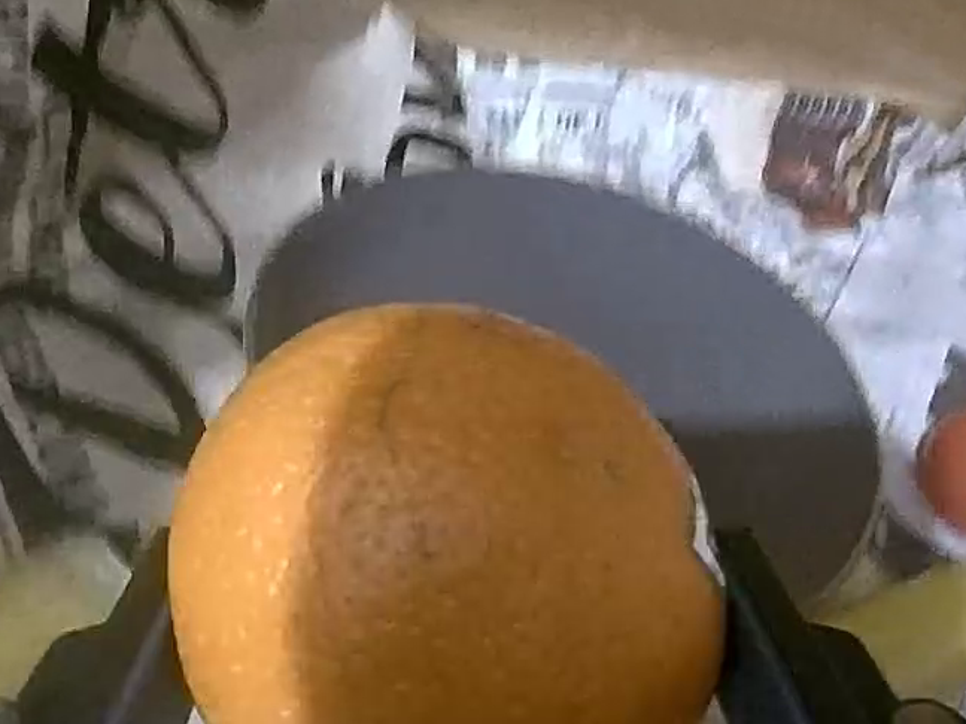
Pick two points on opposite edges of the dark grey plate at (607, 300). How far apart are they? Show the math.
Actual size ≈ 19.7 cm
Edge pixels: (309, 216), (881, 467)
Apparent size = √((881 - 309)² + (467 - 216)²) = 625 px
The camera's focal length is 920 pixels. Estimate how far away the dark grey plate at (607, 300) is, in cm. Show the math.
Distance from the camera = focal length · actual size / apparent size = 920 · 19.7 / 625 = 29.0 cm
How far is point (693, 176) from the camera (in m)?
0.420
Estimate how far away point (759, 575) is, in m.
0.101
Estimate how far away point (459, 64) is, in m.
0.379
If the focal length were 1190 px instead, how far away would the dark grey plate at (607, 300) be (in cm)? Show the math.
Distance from the camera = focal length · actual size / apparent size = 1190 · 19.7 / 625 = 37.5 cm
